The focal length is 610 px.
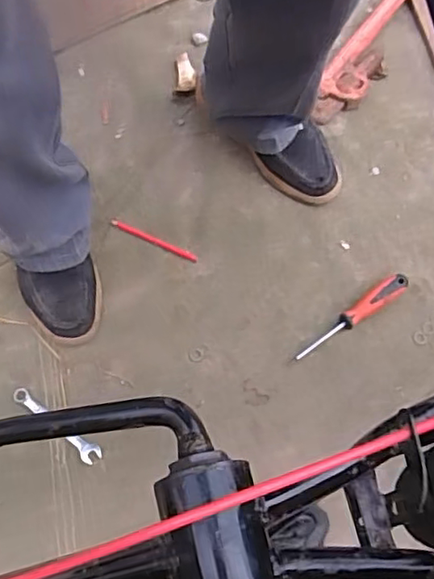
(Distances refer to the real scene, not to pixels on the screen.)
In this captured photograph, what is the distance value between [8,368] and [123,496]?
231 mm

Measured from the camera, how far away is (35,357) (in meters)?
0.812

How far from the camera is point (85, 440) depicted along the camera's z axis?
2.523 feet

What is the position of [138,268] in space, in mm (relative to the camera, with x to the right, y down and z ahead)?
(-115, -25, 872)

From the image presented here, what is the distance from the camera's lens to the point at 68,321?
0.799m

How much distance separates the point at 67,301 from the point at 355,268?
40.6cm

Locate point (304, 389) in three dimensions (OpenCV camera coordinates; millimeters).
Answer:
(114, 135, 798)

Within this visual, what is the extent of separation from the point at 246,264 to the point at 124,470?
1.083 ft

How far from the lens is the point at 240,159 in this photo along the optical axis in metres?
0.935

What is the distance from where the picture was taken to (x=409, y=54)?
102.2cm

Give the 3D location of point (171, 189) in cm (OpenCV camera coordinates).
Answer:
(-6.9, -14.3, 91.2)

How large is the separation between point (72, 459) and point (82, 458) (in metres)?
0.015

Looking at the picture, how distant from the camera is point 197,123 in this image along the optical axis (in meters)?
0.953

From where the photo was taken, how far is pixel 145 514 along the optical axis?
0.727 m

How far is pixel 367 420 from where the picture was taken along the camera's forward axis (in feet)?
2.561

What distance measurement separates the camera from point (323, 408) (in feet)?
2.577
